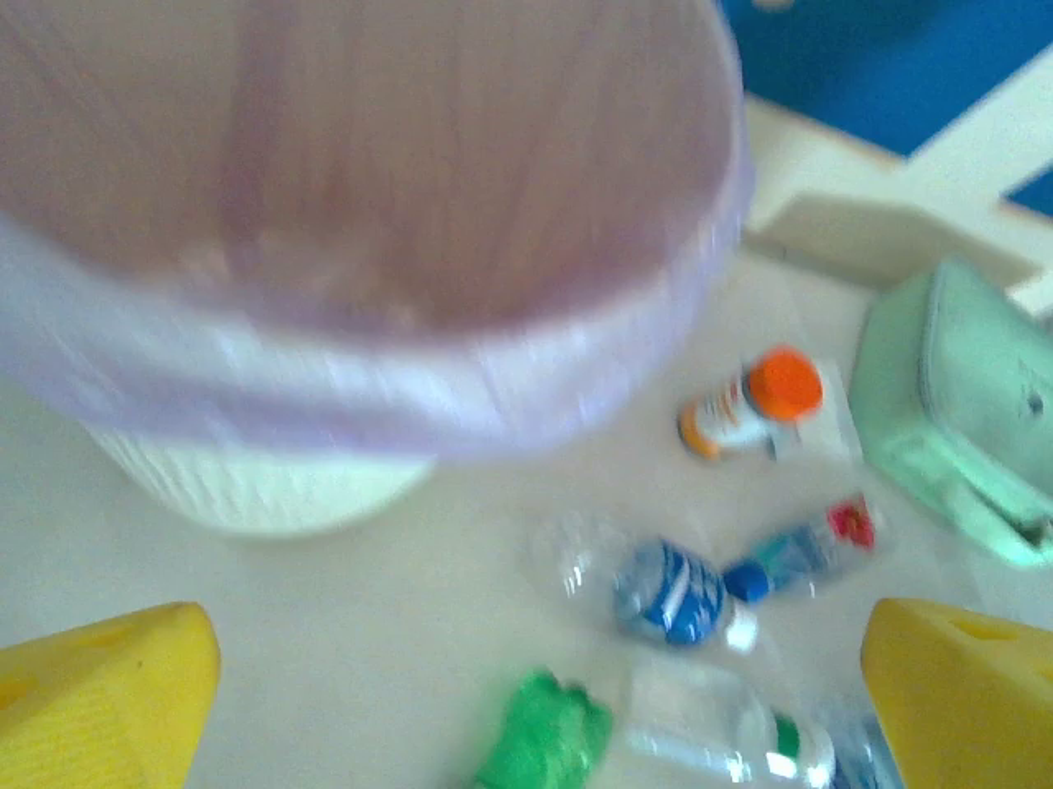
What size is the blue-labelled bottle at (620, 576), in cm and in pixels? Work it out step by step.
Actual span ≈ 16.2 cm
Opposite edges: (530, 543), (755, 627)
Span in the image = √((755 − 530)² + (627 − 543)²) = 240 px
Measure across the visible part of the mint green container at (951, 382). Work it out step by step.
Actual span ≈ 25.1 cm
Opposite edges: (950, 262), (950, 523)
Span in the image = 523 − 262 = 261 px
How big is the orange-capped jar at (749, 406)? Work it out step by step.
Actual span ≈ 11.4 cm
Opposite edges: (688, 445), (813, 367)
Span in the image = √((813 − 688)² + (445 − 367)²) = 147 px
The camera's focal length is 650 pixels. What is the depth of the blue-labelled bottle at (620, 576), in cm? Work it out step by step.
Distance from the camera = focal length × actual span / span in the image = 650 × 16.2 / 240 = 43.9 cm
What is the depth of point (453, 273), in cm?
42.6
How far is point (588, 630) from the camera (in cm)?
43.9
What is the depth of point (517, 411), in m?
0.15
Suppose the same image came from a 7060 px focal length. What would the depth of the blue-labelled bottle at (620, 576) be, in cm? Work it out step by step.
Distance from the camera = focal length × actual span / span in the image = 7060 × 16.2 / 240 = 476.6 cm
